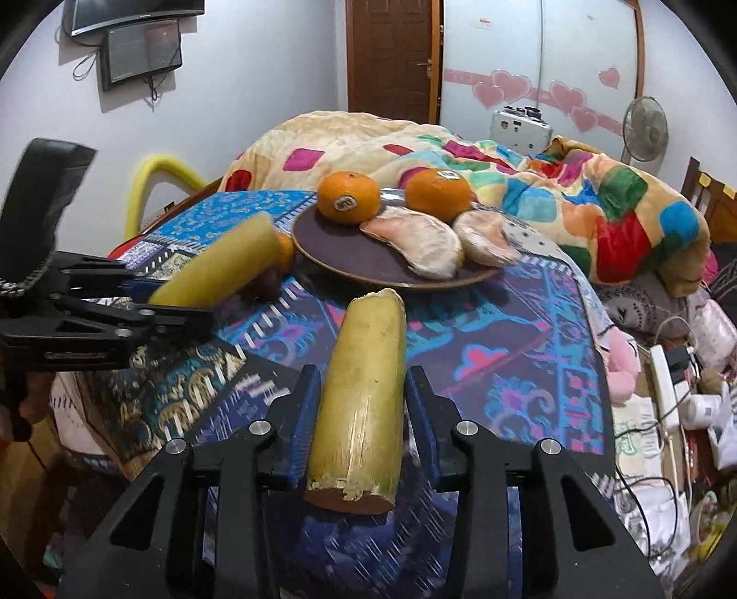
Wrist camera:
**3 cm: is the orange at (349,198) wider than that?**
yes

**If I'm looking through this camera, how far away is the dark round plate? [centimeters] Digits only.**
23.8

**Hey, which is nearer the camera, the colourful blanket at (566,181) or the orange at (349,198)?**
orange

